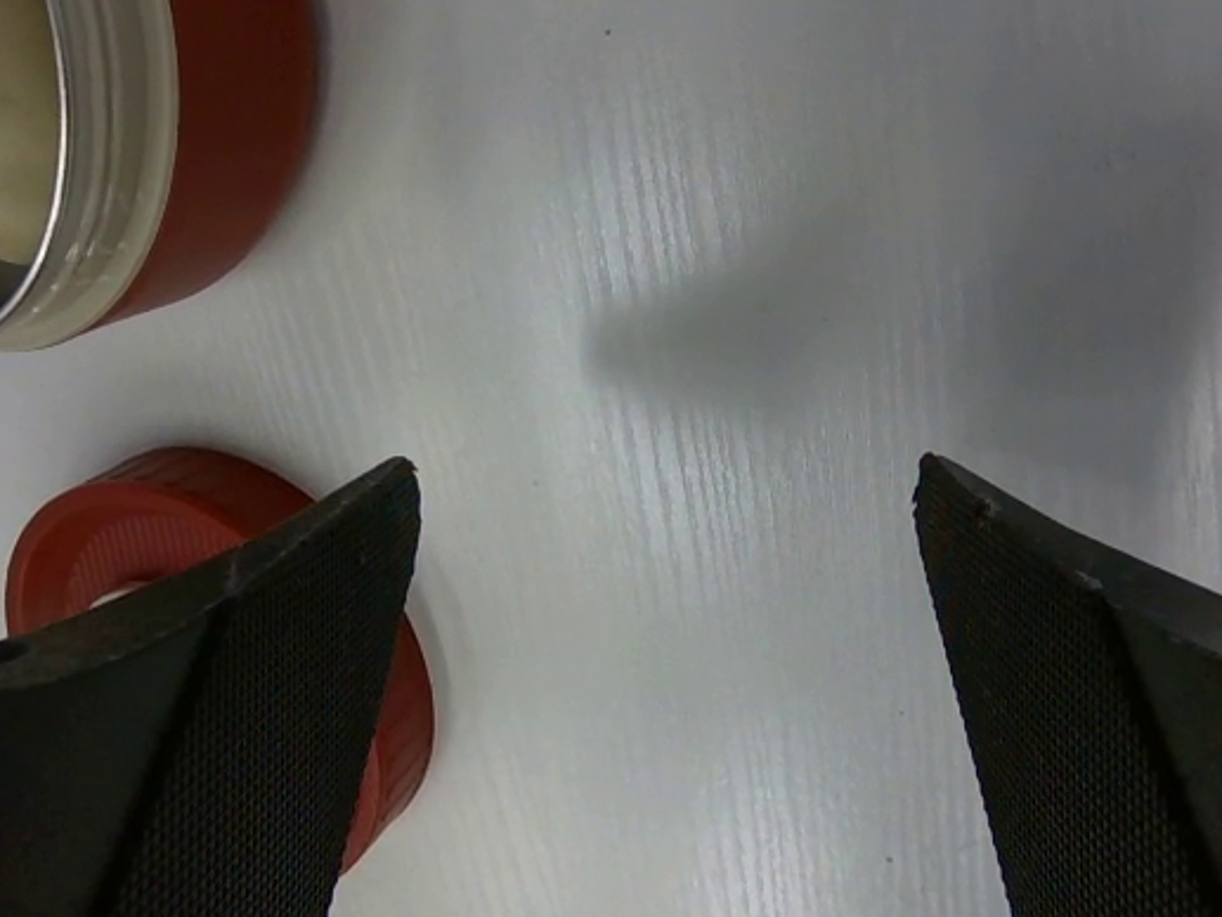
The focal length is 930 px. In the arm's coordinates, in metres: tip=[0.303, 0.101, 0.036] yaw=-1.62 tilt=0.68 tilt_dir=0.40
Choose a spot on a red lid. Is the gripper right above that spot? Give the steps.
Red lid: pixel (171, 509)
Spot straight below the gripper: (715, 424)
Gap right in the image ≈ -0.121 m
Gap up in the image ≈ -0.027 m
Image right, in the arm's axes = (cos(yaw), sin(yaw)) = (cos(-1.62), sin(-1.62)) = (-0.049, -0.999)
Image up, in the arm's axes = (-sin(yaw), cos(yaw)) = (0.999, -0.049)
Move = gap right × image right + gap up × image up = -0.121 × (-0.049, -0.999) + (-0.027) × (0.999, -0.049) = (-0.021, 0.122) m
New position = tip + move = (0.303, 0.101) + (-0.021, 0.122) = (0.282, 0.223) m
Length of the move = √((-0.021)² + 0.122²) = 0.124 m
Lined up (within 0.02 m)? 0.124 ≥ 0.02, so no
